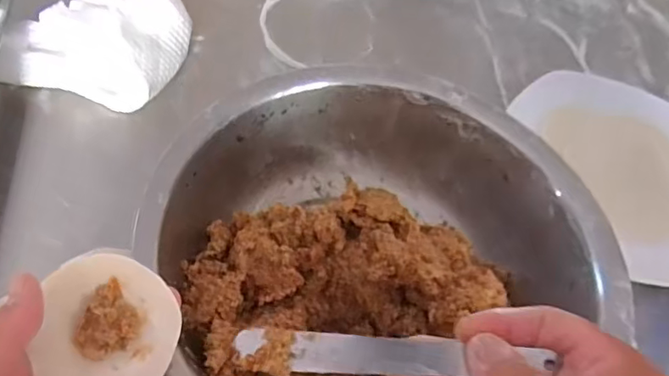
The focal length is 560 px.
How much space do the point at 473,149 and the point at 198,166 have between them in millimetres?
195

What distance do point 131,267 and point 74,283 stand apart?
0.029 metres

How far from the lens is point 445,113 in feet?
1.405

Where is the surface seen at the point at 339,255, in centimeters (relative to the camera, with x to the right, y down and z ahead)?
(0.1, 4.6, 37.9)

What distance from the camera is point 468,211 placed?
44.6cm

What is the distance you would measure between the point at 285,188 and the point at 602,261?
0.694 ft

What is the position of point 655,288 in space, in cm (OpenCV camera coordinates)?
(23.1, 7.8, 47.6)

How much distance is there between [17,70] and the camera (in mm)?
451

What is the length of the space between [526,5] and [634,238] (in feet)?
0.848

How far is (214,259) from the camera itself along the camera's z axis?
37.3cm

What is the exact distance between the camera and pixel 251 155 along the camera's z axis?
41.6cm

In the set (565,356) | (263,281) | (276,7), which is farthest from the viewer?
(276,7)

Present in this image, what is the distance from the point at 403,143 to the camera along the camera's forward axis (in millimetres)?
451

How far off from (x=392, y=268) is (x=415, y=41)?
0.290 m

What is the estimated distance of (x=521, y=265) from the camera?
420 millimetres

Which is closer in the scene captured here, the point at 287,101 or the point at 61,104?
the point at 287,101

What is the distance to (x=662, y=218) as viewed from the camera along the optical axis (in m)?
0.495

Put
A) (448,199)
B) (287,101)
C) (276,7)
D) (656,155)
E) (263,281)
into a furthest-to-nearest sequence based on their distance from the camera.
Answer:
(276,7) > (656,155) > (448,199) > (287,101) > (263,281)

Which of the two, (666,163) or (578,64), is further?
(578,64)

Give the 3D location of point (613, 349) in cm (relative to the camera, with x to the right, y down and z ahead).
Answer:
(11.5, 7.0, 26.5)

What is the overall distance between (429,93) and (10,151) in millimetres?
359

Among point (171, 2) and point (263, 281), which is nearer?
point (263, 281)

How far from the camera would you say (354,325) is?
0.390m
